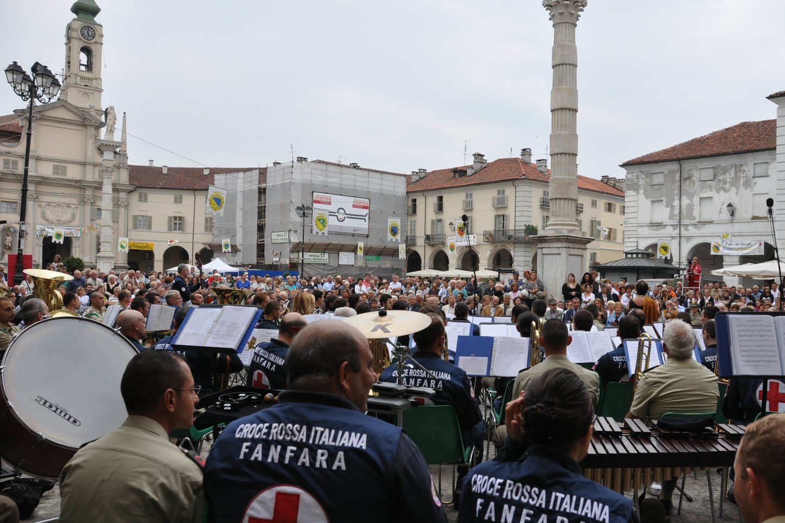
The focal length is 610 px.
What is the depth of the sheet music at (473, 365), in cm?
667.2
